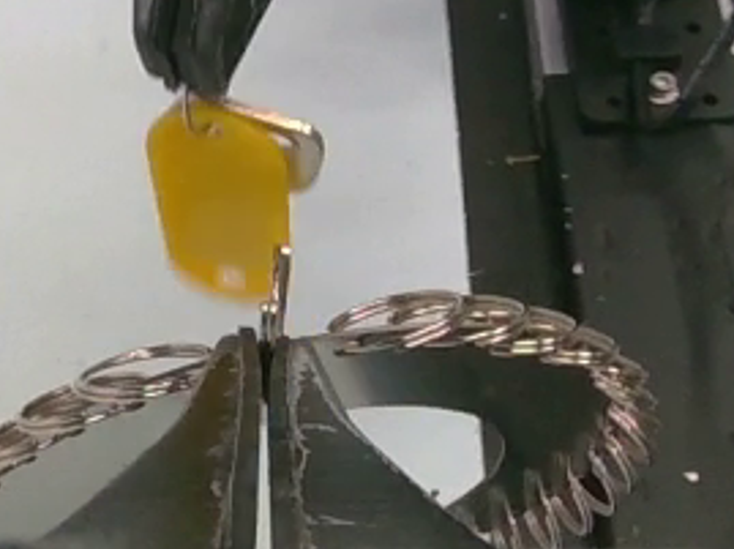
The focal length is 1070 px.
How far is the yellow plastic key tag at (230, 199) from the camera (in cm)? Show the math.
True size ≈ 2.0 cm
Endpoints: (156, 199), (287, 199)
Size in the image = 287 − 156 = 131 px
Distance from the camera = focal length × true size ÷ size in the image = 1070 × 2.0 ÷ 131 = 16.3 cm
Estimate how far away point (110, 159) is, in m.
0.479
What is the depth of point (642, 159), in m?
0.453
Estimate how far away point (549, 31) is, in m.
0.495
